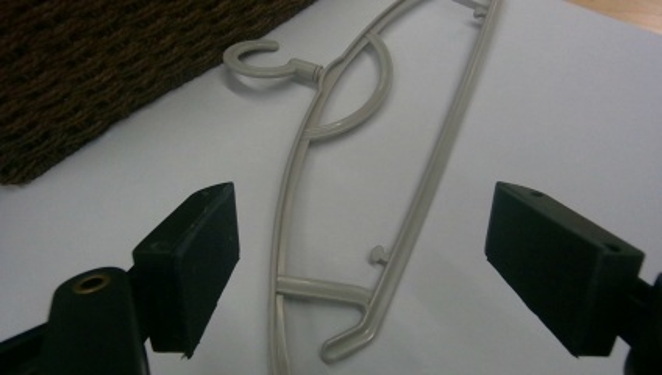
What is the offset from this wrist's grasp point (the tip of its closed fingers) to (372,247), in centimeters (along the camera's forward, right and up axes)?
(8.9, 1.6, -2.9)

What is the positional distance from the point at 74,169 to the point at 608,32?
0.427m

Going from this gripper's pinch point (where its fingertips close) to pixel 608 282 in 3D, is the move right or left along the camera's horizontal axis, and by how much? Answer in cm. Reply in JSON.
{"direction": "right", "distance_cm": 4.6}

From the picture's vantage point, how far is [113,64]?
0.751 ft

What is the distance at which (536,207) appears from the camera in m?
0.084

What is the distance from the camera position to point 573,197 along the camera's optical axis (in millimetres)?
207

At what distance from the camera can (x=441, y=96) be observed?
0.831ft

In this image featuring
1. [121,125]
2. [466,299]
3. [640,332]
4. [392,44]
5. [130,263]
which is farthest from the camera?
[392,44]

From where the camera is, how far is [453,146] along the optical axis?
231mm

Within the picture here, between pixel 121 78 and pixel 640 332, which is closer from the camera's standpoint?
pixel 640 332

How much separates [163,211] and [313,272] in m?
0.108

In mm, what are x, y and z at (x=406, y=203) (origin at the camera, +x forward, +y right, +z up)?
(213, 48, -11)

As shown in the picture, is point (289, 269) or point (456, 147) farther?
point (456, 147)

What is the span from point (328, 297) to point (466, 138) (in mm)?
142

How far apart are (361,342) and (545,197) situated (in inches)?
4.85

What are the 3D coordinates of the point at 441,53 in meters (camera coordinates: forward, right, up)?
(0.275, 0.090, 0.108)

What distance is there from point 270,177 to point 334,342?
0.111 metres

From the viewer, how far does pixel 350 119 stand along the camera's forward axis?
9.67 inches

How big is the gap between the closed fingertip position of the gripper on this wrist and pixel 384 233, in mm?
98

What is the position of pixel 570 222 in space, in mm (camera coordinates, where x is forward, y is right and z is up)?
(76, 54, -8)

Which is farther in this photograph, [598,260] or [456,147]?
[456,147]

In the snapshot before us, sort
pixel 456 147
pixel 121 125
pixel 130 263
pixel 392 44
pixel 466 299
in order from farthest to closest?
pixel 392 44, pixel 121 125, pixel 456 147, pixel 130 263, pixel 466 299

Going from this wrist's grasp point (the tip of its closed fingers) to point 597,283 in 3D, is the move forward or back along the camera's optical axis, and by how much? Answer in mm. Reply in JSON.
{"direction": "back", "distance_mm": 45}

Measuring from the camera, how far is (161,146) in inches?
9.73

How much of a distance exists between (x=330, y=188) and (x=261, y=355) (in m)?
0.104

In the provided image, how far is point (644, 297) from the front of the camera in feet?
0.217

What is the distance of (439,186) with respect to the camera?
0.217 meters
